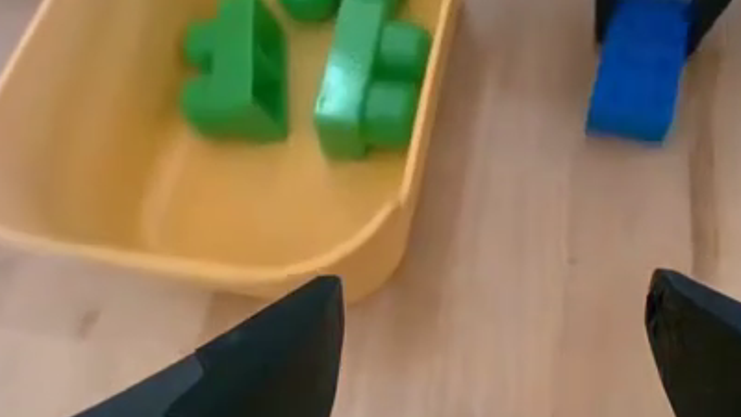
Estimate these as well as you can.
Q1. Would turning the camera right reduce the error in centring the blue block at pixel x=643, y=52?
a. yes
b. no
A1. a. yes

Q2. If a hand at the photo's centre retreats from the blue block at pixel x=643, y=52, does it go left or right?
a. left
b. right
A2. a. left

